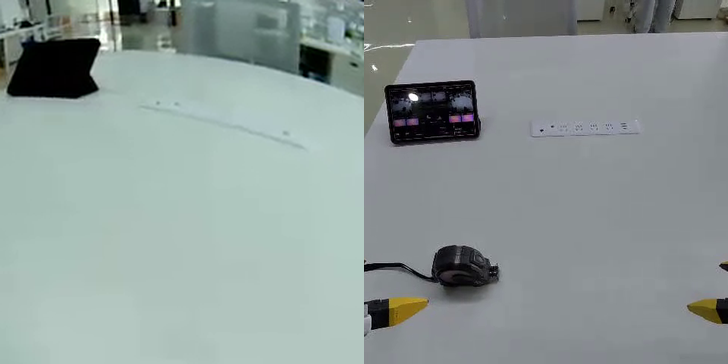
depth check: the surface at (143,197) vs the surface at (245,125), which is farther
the surface at (245,125)

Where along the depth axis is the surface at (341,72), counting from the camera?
230.0 cm

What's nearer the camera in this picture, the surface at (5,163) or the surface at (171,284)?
the surface at (171,284)

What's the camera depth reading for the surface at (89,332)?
19.4 cm

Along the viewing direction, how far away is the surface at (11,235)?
26.9 cm

